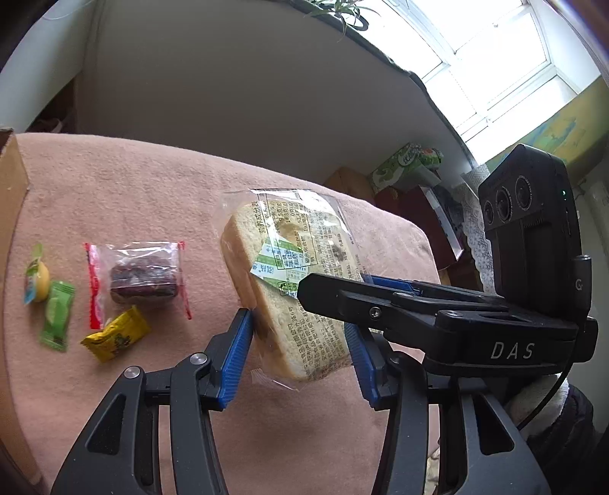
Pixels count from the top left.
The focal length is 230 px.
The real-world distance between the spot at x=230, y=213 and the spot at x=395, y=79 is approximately 692 millimeters.
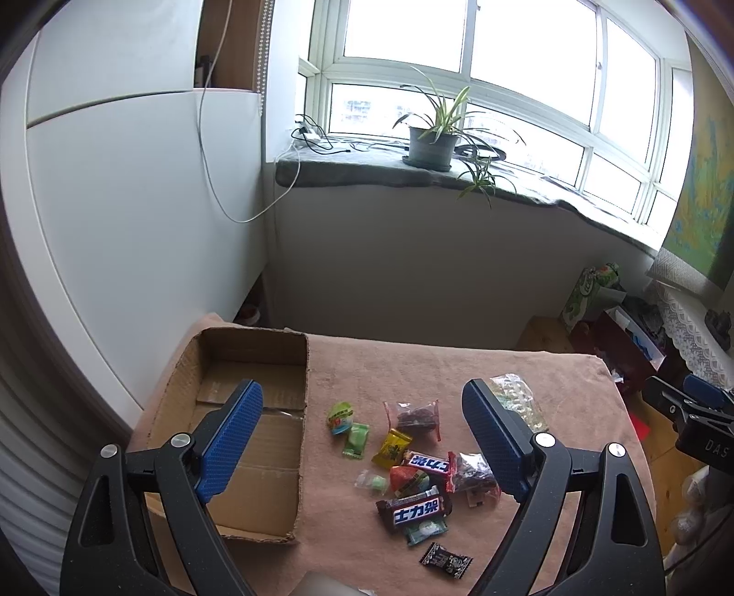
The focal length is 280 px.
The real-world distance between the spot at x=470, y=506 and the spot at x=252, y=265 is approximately 736 millimeters.
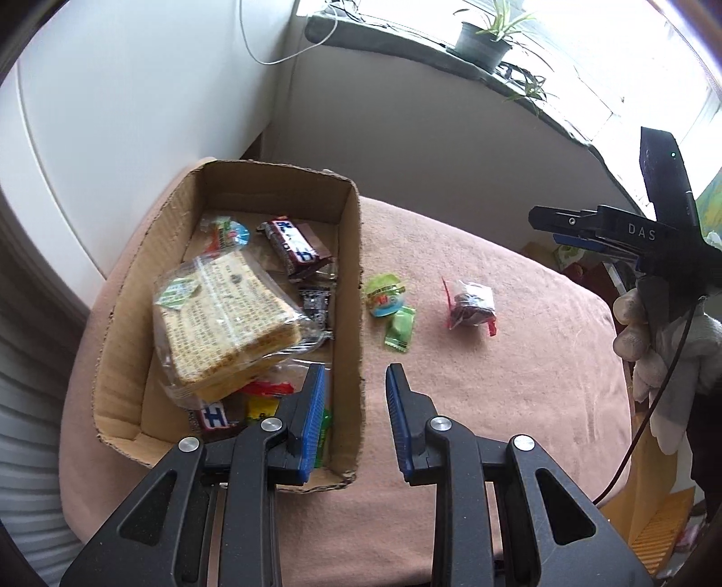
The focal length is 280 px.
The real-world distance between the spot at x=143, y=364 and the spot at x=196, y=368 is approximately 87 millimeters.
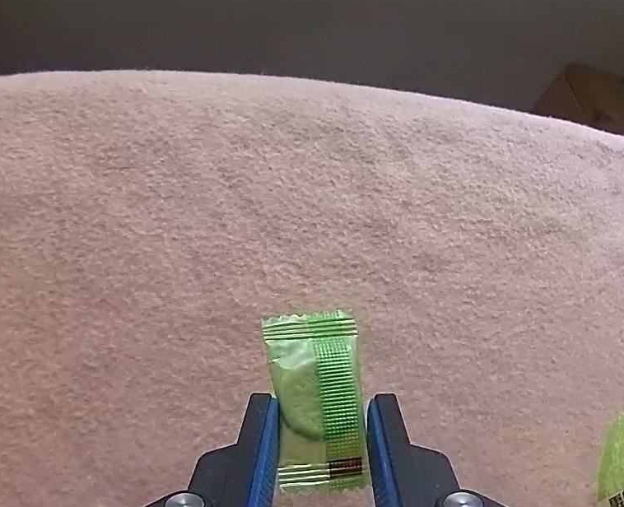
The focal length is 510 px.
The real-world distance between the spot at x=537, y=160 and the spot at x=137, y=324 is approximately 202 millimeters.
